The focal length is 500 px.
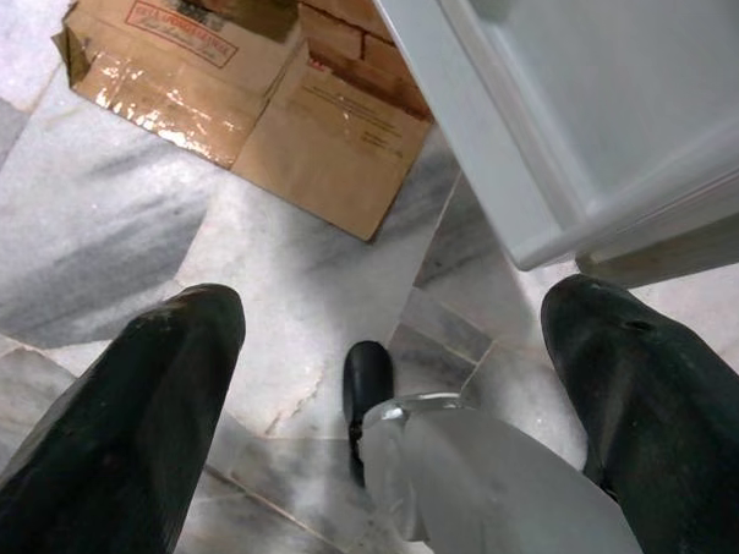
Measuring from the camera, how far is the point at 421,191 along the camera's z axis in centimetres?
70.1

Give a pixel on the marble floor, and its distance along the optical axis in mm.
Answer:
[108, 234], 690 mm

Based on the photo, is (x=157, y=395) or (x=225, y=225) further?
(x=225, y=225)

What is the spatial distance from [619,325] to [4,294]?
813mm

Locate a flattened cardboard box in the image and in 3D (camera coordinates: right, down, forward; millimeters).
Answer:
[228, 98], at (-204, -257, 714)

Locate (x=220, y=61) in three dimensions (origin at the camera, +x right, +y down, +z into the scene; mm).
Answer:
(-217, -313, 722)

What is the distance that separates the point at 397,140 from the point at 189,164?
0.296 m

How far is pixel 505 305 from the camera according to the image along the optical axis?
0.681 m

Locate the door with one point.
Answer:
(583,220)

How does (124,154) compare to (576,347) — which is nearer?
(576,347)

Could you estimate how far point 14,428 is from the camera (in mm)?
661

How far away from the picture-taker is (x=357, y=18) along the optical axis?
572 mm

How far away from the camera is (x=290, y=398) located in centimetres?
66.5

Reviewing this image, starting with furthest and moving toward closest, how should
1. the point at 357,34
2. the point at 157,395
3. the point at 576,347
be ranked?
the point at 357,34, the point at 576,347, the point at 157,395

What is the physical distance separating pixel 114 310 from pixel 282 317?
23.2 cm

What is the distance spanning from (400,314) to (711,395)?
0.619 metres

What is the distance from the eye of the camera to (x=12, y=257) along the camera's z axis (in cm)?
68.5

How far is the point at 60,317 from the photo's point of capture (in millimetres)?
677

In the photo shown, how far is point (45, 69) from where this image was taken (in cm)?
71.9

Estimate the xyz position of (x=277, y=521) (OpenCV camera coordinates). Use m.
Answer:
(-0.122, 0.323, 0.648)
